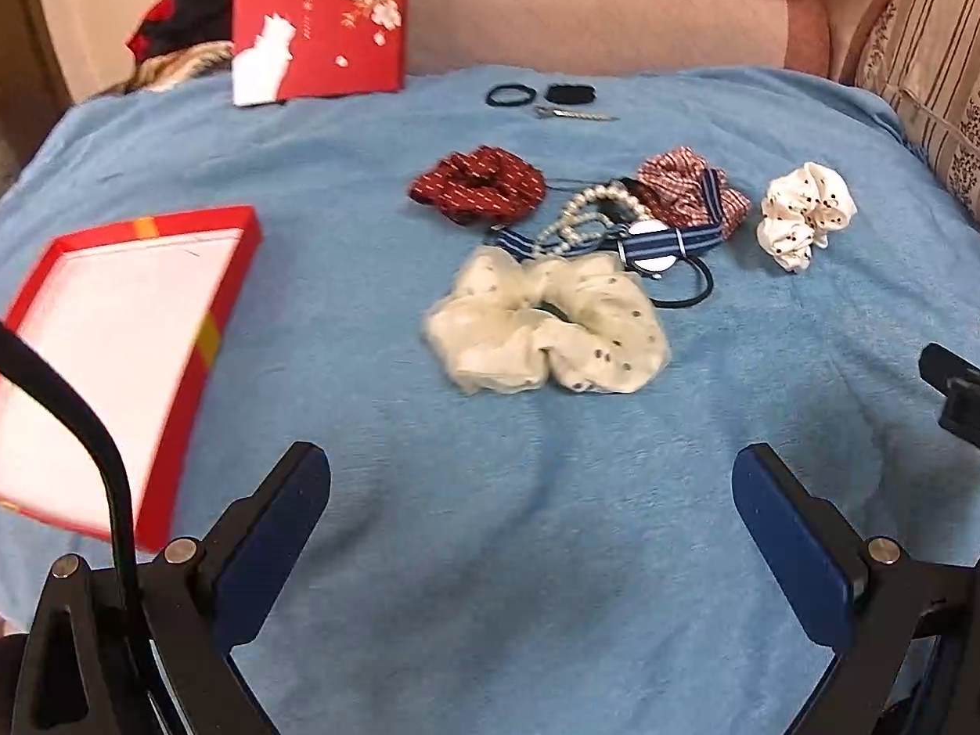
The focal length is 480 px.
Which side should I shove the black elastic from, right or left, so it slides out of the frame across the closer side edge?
left

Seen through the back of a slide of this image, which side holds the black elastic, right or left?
left

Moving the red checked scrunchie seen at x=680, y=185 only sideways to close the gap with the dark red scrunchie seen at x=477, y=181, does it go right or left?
left

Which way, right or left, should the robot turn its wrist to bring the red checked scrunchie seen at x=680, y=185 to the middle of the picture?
right

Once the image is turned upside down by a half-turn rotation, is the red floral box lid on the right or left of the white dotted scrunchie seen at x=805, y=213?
right

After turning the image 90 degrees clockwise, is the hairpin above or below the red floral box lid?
below

